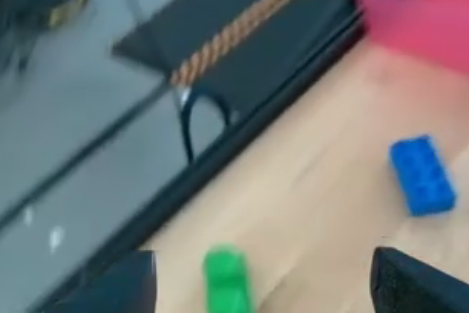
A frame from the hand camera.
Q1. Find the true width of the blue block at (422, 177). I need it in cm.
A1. 3.5 centimetres

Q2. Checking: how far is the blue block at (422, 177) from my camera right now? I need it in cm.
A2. 37.9 centimetres

